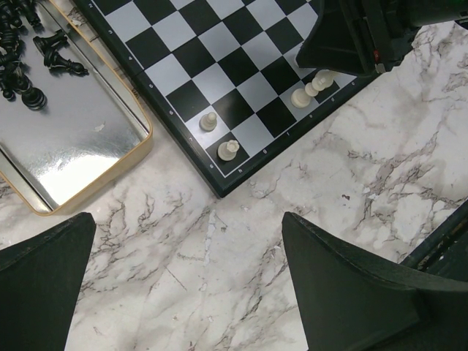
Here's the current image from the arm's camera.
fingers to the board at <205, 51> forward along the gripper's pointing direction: 21.5 cm.
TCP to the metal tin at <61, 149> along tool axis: 12.9 cm.
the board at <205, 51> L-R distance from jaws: Right by 1.1 cm.
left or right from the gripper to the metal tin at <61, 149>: Left.
